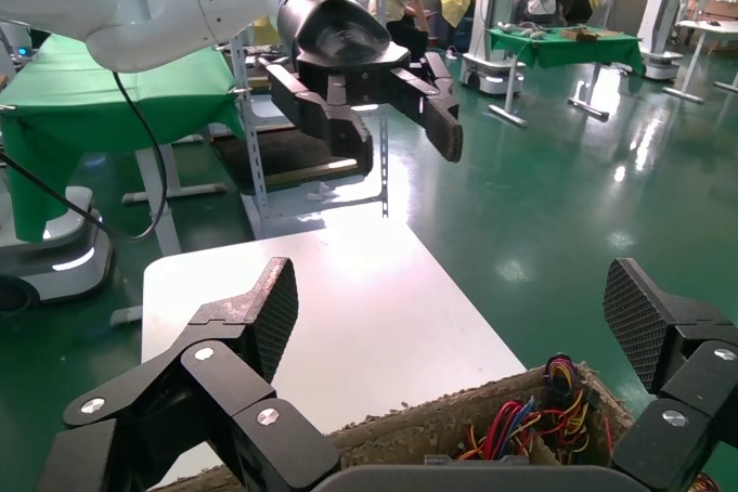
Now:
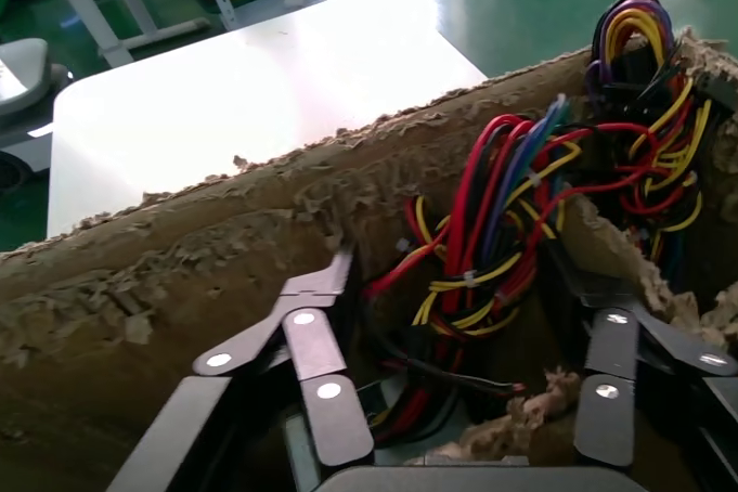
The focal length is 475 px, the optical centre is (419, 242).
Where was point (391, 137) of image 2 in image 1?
[466, 400]
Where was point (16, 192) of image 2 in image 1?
[14, 316]
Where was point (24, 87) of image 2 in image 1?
[66, 230]
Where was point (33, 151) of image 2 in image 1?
[48, 281]
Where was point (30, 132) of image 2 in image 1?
[54, 266]
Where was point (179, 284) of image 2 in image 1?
[372, 455]
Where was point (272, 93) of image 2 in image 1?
[317, 294]
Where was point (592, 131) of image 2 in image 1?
[544, 406]
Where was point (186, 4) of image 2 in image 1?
[207, 169]
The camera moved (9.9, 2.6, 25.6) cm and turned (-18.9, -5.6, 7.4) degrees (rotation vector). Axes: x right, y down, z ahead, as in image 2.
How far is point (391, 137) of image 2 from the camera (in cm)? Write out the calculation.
In image 1: (466, 400)
Lens distortion: small
Corrected for the turn = (466, 400) rotated by (18.9, 5.6, -7.4) degrees = (520, 229)
Parallax in x = 520 - 391 = 129 px
Pixels from centre = 520 - 419 = 101 px
Depth = (focal length * move right - pixels from centre * move ahead) / parallax = (475 * 9.9 - 101 * 25.6) / 129 = (4702.5 - 2585.6) / 129 = 2116.9 / 129 = 16.4 cm
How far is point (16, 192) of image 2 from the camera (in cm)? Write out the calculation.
In image 1: (14, 316)
Lens distortion: small
Corrected for the turn = (14, 316) rotated by (18.9, 5.6, -7.4) degrees = (94, 203)
Parallax in x = 94 - 16 = 78 px
Pixels from centre = 94 - 419 = -325 px
Depth = (focal length * move right - pixels from centre * move ahead) / parallax = (475 * 9.9 - (-325) * 25.6) / 78 = (4702.5 - (-8320)) / 78 = 13022.5 / 78 = 167.0 cm
